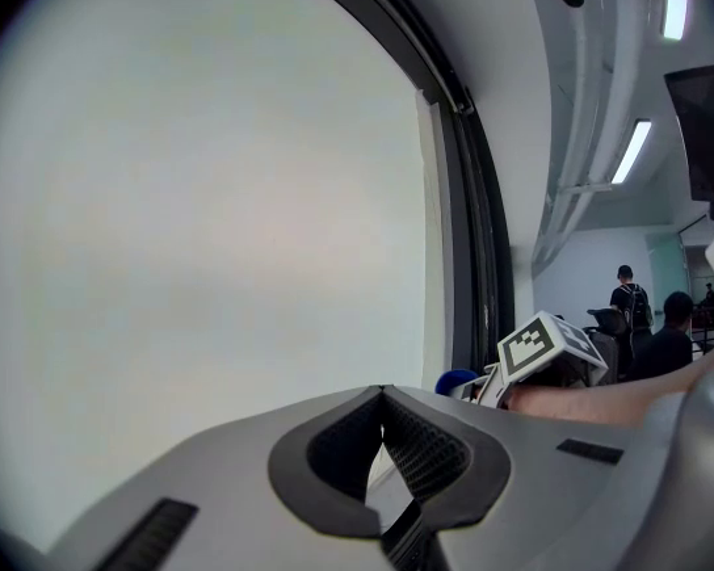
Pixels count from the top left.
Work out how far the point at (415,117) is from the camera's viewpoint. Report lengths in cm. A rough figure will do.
33 centimetres
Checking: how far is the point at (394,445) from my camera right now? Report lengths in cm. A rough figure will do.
9 centimetres
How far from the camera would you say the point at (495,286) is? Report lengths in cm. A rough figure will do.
30 centimetres
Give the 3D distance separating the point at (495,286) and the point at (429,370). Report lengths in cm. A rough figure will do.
19 centimetres
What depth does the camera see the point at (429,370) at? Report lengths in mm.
294 millimetres
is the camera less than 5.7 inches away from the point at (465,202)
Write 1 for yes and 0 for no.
0
